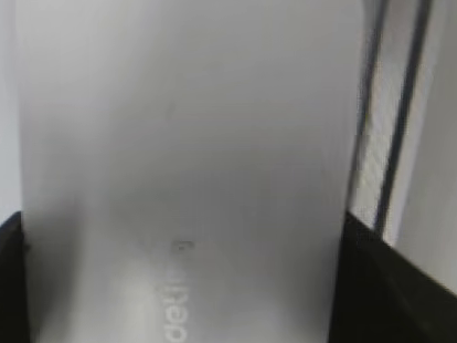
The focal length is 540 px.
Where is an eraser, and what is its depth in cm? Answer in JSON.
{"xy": [186, 108], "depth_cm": 9.4}
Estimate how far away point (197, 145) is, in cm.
9.5
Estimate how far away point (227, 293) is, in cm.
10.1
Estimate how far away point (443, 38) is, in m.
0.170
